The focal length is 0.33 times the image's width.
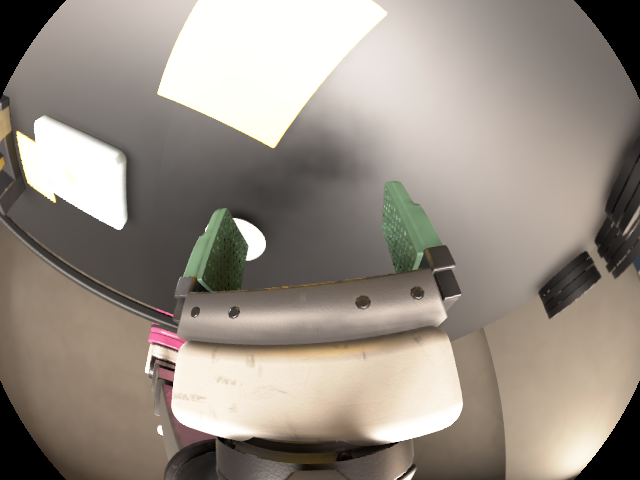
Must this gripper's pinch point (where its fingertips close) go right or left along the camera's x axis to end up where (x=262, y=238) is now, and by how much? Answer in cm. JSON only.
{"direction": "left", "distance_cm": 4.4}

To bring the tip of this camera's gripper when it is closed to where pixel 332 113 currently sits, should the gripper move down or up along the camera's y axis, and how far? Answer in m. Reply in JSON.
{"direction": "up", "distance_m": 0.069}

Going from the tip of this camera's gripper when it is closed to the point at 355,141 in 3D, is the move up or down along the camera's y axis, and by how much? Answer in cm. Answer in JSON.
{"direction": "up", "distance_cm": 5.6}

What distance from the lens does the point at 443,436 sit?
160.5 centimetres

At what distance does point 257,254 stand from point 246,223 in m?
0.043

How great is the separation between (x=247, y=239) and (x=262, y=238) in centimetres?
1.5

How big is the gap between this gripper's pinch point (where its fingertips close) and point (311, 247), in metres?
0.095

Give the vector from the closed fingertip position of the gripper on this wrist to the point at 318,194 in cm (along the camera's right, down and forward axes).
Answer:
(0.6, -2.3, 4.2)

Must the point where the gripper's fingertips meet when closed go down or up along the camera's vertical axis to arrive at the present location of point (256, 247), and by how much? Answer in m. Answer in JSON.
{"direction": "down", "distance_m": 0.021}

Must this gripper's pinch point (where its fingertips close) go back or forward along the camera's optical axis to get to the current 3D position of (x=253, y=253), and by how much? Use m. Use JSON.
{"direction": "forward", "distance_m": 0.070}

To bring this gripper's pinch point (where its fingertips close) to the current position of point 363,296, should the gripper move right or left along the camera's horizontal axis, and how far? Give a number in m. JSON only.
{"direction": "right", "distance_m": 0.021}

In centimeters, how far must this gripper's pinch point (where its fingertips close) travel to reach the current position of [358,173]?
6.0

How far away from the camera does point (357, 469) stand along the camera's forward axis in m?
0.027

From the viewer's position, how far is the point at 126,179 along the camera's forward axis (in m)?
0.137

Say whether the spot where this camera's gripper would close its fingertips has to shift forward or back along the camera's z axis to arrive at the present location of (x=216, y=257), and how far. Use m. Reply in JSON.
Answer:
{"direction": "back", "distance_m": 0.028}

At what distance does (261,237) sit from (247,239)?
0.046 ft

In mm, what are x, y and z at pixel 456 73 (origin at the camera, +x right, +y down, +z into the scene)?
(94, -115, 90)

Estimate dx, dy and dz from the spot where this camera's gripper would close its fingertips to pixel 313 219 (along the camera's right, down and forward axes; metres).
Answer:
(0.001, -0.004, 0.063)

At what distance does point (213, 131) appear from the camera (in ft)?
0.403

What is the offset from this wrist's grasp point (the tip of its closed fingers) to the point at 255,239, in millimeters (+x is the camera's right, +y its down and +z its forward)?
(-51, 14, 55)
